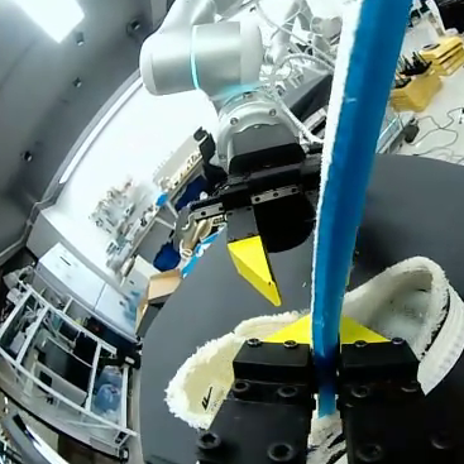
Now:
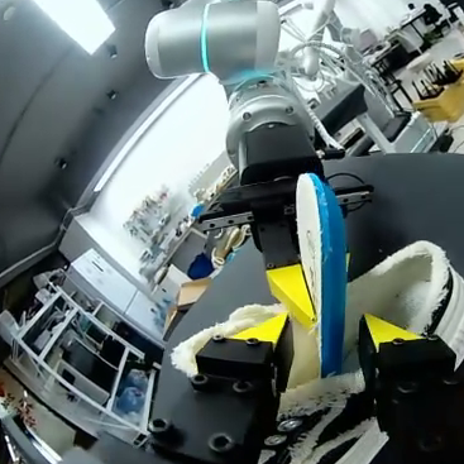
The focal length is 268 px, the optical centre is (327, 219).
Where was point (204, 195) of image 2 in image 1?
[168, 183]
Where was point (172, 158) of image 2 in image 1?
[136, 146]
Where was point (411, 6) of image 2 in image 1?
out of view
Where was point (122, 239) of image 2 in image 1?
[88, 231]
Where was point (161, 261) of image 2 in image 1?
[127, 252]
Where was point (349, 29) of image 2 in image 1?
[319, 19]
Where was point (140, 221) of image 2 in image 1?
[106, 212]
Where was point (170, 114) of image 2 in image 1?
[134, 101]
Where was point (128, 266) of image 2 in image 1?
[95, 258]
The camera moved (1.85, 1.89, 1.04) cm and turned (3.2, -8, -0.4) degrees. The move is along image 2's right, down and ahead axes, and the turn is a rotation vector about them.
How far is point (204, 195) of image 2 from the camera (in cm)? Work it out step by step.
Same point in image 1: (168, 183)
Lens distortion: too large to triangulate
Depth by eye ≈ 410.4 cm
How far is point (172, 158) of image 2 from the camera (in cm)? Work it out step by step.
Same point in image 1: (136, 146)
Lens distortion: too large to triangulate
Depth by eye ≈ 393.0 cm
